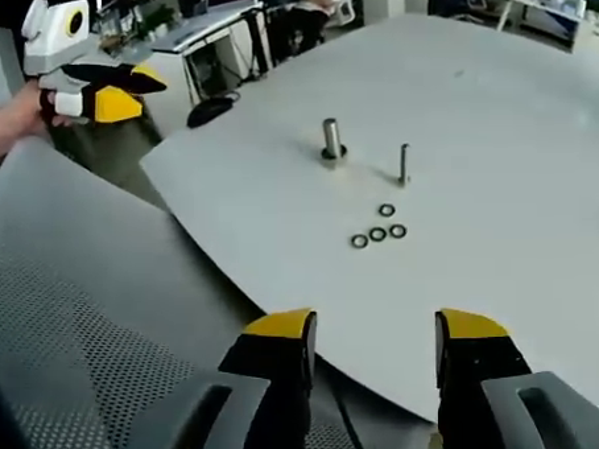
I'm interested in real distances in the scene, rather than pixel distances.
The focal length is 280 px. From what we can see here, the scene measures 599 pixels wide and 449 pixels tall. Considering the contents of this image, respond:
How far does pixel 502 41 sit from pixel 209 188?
37.14 inches

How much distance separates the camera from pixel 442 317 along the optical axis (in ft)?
0.29

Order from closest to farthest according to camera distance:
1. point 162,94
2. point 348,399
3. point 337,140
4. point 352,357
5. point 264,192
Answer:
point 348,399 < point 352,357 < point 337,140 < point 264,192 < point 162,94

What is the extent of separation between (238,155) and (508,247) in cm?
40.3

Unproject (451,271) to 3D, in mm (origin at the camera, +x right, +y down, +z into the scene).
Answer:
(144, 49, 240)

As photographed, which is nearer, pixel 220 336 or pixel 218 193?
pixel 220 336

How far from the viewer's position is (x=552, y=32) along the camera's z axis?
2.30m

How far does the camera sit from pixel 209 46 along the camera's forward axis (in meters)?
2.18

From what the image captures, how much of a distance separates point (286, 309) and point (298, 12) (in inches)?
109.36

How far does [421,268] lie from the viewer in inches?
9.92

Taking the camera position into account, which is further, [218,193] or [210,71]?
[210,71]

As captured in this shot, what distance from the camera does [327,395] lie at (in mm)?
207

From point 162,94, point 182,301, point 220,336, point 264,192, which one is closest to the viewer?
point 220,336

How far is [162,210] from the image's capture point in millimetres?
394

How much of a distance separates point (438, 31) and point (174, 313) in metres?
1.02

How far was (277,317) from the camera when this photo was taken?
0.352 feet

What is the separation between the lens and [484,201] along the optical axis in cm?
27.4

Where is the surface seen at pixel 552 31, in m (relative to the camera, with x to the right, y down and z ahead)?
(3.975, -3.156, 2.284)

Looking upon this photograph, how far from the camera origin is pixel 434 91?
1.429 feet

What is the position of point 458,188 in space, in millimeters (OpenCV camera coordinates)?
(190, -41, 295)

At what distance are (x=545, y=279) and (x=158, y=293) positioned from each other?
1.404 ft

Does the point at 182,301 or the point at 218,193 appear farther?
the point at 218,193

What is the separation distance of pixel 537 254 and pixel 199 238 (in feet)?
1.31
